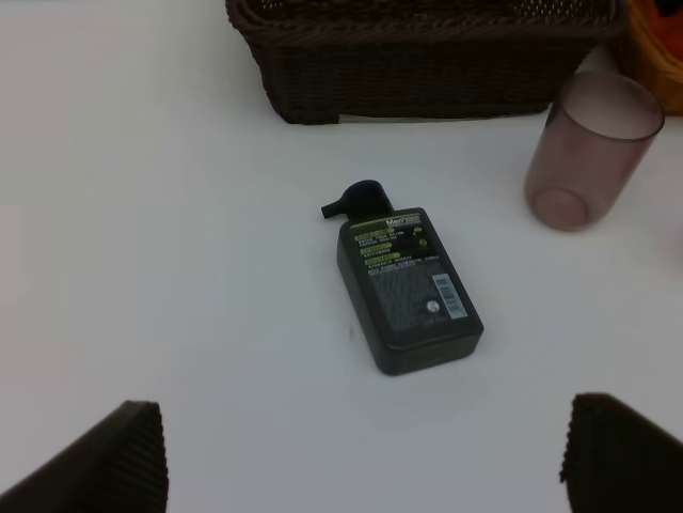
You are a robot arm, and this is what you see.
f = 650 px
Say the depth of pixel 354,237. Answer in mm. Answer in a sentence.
From where the picture was taken, pixel 354,237 is about 416 mm away.
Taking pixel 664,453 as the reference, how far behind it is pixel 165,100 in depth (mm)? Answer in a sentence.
In this image, pixel 165,100 is behind pixel 664,453 by roughly 451 mm.
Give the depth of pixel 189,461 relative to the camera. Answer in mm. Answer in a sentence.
In camera coordinates, pixel 189,461 has a depth of 360 mm.
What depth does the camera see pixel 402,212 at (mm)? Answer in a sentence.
Pixel 402,212 sits 431 mm from the camera.
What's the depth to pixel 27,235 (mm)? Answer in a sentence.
Pixel 27,235 appears at a camera distance of 449 mm.
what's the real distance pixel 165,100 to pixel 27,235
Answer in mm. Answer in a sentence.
Measured in 3D, the distance from pixel 165,100 to pixel 27,235 is 165 mm.
